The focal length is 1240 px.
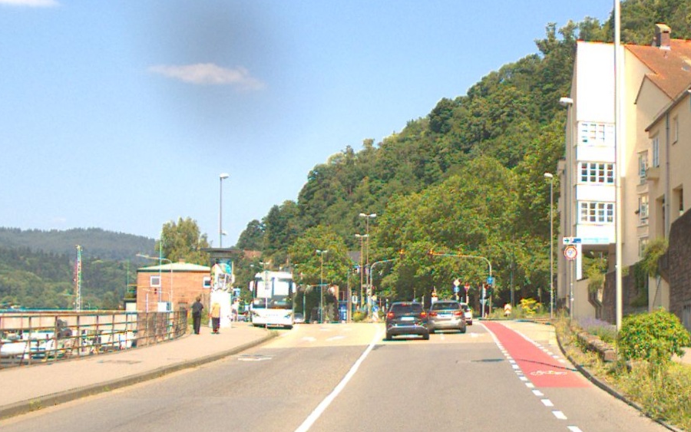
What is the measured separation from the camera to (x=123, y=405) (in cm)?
2021

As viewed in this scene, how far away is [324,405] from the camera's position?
62.8 feet

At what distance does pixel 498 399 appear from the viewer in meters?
19.6

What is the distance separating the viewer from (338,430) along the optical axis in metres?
15.2

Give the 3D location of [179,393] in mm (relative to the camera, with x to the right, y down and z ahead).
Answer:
(-3046, 3110, 22922)

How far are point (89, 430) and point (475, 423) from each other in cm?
492

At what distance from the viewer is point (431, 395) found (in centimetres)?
2051

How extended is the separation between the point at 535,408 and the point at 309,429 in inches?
167

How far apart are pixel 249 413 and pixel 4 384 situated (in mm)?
6402

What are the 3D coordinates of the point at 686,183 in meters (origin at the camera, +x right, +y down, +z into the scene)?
(14.39, -1.34, 51.54)

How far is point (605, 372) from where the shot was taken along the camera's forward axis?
2426 centimetres

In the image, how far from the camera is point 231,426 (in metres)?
16.0

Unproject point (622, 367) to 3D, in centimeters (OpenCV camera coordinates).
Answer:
(510, 266, 2246)

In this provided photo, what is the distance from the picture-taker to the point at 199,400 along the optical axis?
20129 mm

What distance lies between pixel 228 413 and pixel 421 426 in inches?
137

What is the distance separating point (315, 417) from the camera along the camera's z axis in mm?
16983

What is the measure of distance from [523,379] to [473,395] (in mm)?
4646
